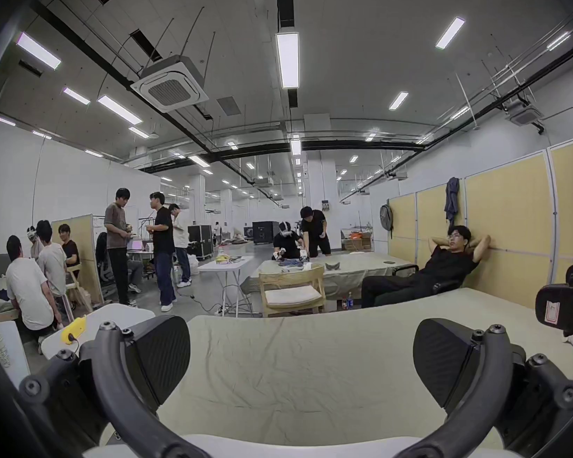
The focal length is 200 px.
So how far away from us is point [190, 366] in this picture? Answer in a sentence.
From the viewpoint of this photo, point [190, 366] is 0.67 m away.
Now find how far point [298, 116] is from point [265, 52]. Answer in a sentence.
Point [265, 52] and point [298, 116] are 3.53 m apart.
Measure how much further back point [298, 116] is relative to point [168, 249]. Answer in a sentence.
Point [298, 116] is farther from the camera than point [168, 249] by 4.22 m.
